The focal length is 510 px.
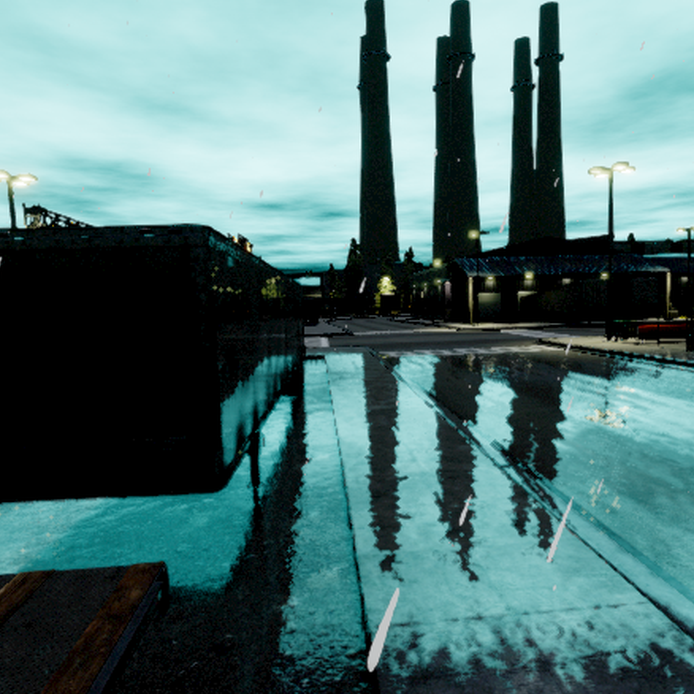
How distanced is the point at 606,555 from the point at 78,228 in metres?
6.43

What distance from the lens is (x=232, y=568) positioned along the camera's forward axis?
6.25 meters

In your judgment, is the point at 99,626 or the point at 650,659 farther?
the point at 650,659

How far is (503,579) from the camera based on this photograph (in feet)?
15.9

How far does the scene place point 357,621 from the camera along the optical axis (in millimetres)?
5062

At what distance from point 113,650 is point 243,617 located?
10.4ft

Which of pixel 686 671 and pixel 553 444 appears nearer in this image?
pixel 686 671

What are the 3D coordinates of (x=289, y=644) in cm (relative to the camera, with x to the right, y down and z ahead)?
(-54, 282, 478)

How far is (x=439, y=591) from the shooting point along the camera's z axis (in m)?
4.70

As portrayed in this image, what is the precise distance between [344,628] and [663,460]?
699cm

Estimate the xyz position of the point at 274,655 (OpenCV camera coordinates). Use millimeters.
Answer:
(-653, 2832, 4639)

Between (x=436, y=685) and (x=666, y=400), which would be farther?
(x=666, y=400)

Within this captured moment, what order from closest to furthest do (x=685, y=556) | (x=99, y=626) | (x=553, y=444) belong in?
(x=99, y=626) → (x=685, y=556) → (x=553, y=444)

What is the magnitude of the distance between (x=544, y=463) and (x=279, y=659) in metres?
6.15

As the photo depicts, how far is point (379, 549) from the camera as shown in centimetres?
559

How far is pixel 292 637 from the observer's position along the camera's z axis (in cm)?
487

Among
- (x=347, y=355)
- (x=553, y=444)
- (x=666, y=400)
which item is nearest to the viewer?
(x=553, y=444)

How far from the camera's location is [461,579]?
490 cm

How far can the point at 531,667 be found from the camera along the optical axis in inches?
144

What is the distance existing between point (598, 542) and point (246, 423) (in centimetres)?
465

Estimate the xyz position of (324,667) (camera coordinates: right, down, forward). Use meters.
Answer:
(-0.20, 2.83, 4.44)

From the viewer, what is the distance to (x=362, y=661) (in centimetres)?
449

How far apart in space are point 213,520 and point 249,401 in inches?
75.1
